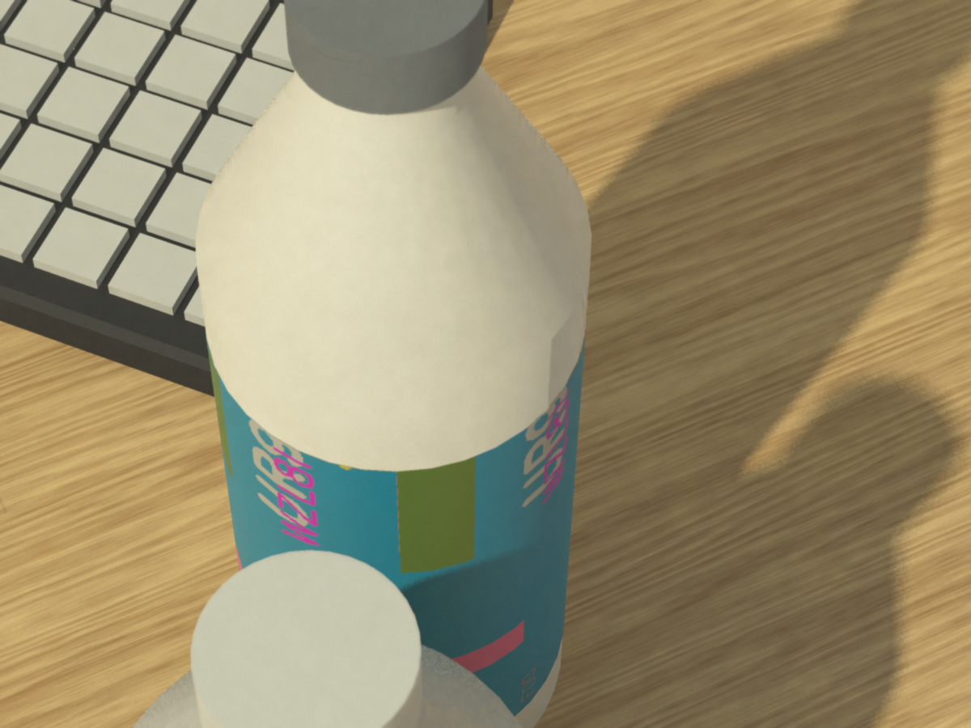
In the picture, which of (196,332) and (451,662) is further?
(196,332)

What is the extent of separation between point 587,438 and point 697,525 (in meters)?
0.033

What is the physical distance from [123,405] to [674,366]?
0.412ft

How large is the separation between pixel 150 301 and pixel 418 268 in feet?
0.623

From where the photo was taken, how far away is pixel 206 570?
1.811 feet

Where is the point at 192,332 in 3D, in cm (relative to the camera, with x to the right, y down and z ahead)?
(-6.5, -0.7, 57.0)

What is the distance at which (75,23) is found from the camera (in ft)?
2.025

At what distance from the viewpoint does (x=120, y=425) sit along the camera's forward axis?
1.880 ft

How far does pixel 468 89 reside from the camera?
0.385m

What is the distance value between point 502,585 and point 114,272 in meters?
0.156

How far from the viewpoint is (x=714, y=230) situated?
0.605 metres

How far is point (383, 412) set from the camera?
0.407m

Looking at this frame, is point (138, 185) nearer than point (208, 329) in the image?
No

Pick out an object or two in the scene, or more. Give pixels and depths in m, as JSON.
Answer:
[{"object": "bottle", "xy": [404, 331], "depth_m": 0.399}]

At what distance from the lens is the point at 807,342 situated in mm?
587

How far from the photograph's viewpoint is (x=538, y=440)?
434mm

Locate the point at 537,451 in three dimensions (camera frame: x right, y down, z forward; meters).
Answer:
(0.009, 0.015, 0.437)

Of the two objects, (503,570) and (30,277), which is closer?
(503,570)
